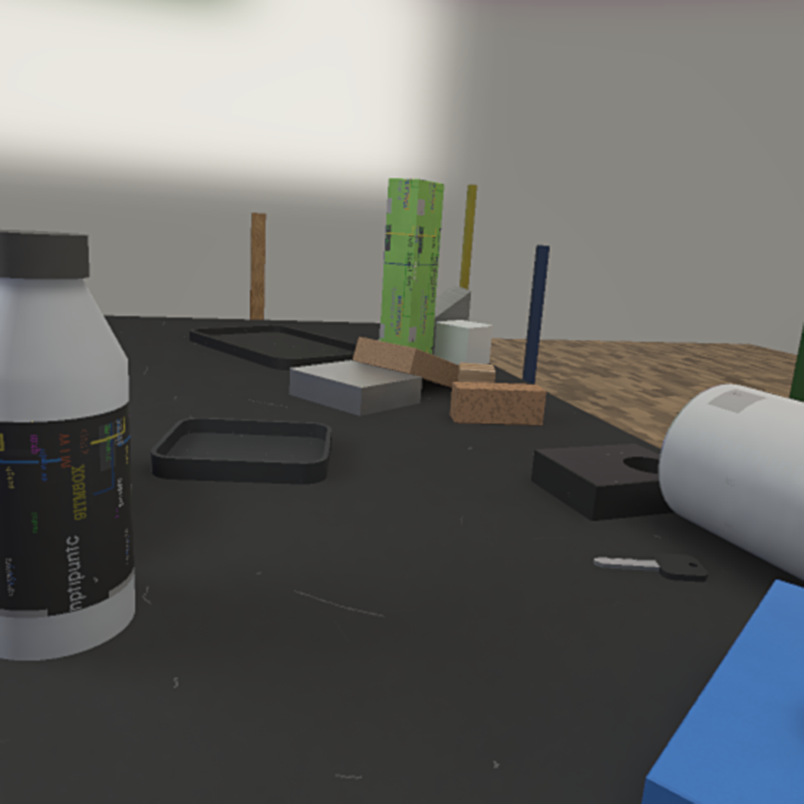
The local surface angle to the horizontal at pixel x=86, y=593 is 90°.
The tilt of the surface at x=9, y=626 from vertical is 0°.
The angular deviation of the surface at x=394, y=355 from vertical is 18°.
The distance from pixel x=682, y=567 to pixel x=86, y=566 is 9.5 inches.
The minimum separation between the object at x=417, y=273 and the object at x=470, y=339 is 0.6 inches.
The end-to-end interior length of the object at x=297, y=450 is 3.6 inches.
